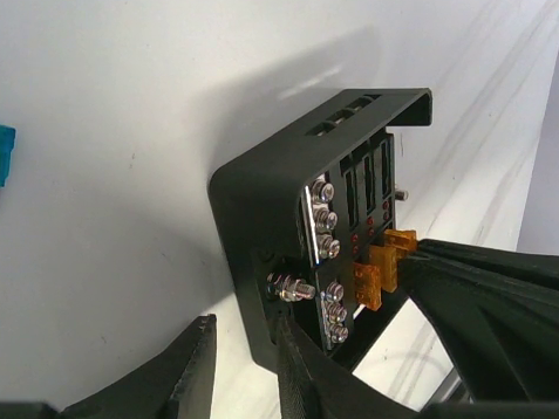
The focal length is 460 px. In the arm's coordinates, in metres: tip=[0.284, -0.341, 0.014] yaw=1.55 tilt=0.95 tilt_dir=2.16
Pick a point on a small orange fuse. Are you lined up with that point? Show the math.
Small orange fuse: pixel (366, 274)
Going straight down, the gripper lands at: (210, 313)
Gap right in the image: about 0.050 m
Gap up in the image: about 0.006 m
Image right, in the arm's axes = (cos(yaw), sin(yaw)) = (cos(1.55), sin(1.55)) = (0.021, 1.000)
Image up, in the arm's axes = (-sin(yaw), cos(yaw)) = (-1.000, 0.021)
Move = gap right * image right + gap up * image up = 0.050 * (0.021, 1.000) + 0.006 * (-1.000, 0.021) = (-0.005, 0.050) m
New position = tip + move = (0.284, -0.341) + (-0.005, 0.050) = (0.279, -0.291) m
Distance to move = sqrt((-0.005)^2 + 0.050^2) = 0.050 m
Lined up (within 0.02 m)? 0.050 >= 0.02, so no
